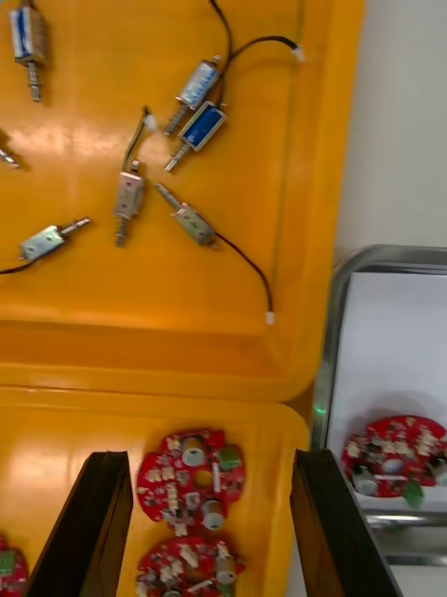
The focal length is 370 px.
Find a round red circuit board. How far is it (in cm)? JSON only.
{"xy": [196, 478], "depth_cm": 30.1}
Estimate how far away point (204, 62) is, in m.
0.229
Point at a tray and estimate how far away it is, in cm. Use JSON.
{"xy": [274, 177], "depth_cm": 26.0}
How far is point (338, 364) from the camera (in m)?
0.288
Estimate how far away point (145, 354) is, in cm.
24.2
